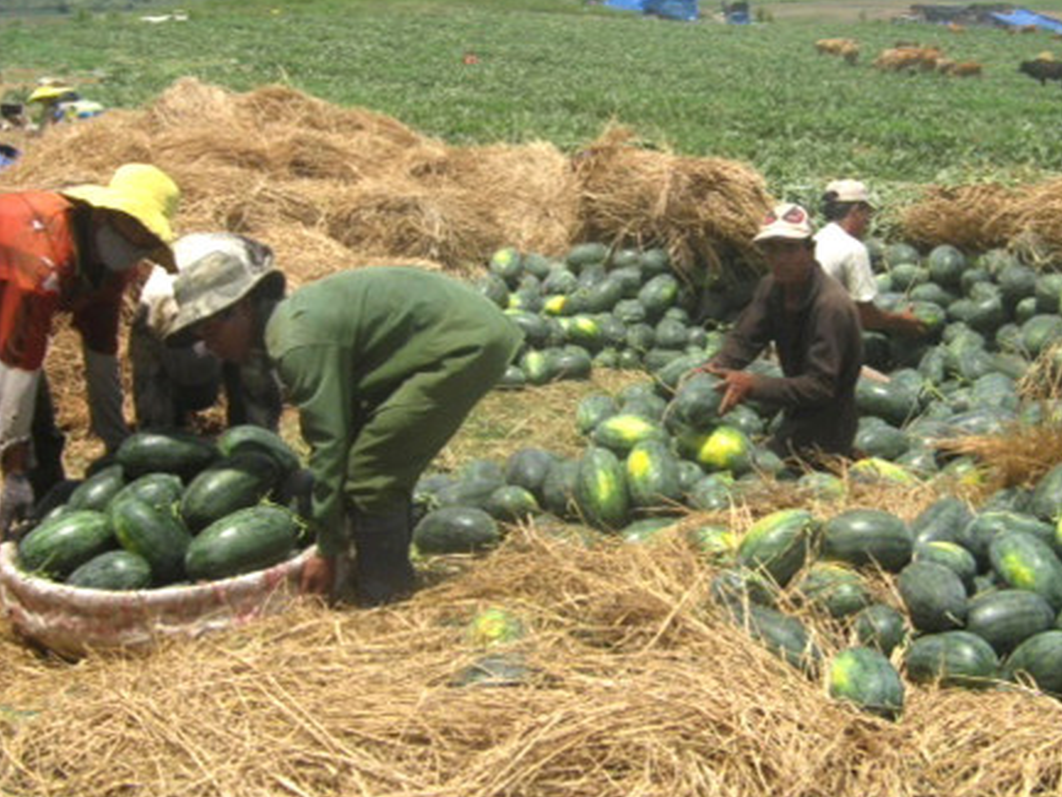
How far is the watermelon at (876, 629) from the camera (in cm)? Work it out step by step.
Opposite edges: (853, 629), (907, 629)
True size ≈ 22.8 cm
Size in the image = 907 - 853 = 54 px
Focal length ≈ 1190 px
Depth = focal length · true size / size in the image = 1190 · 22.8 / 54 = 502.4 cm
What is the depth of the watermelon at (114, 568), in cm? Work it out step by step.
Opposite edges: (66, 578), (153, 578)
True size ≈ 37.0 cm
Size in the image = 153 - 66 = 87 px
Depth = focal length · true size / size in the image = 1190 · 37.0 / 87 = 506.1 cm
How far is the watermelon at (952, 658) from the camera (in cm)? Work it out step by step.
Opposite edges: (904, 656), (1000, 664)
True size ≈ 39.7 cm
Size in the image = √((1000 - 904)² + (664 - 656)²) = 96 px
Depth = focal length · true size / size in the image = 1190 · 39.7 / 96 = 492.1 cm
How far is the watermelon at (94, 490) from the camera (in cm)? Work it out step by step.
Opposite edges: (115, 463), (74, 510)
True size ≈ 28.4 cm
Size in the image = √((115 - 74)² + (510 - 463)²) = 62 px
Depth = focal length · true size / size in the image = 1190 · 28.4 / 62 = 545.1 cm
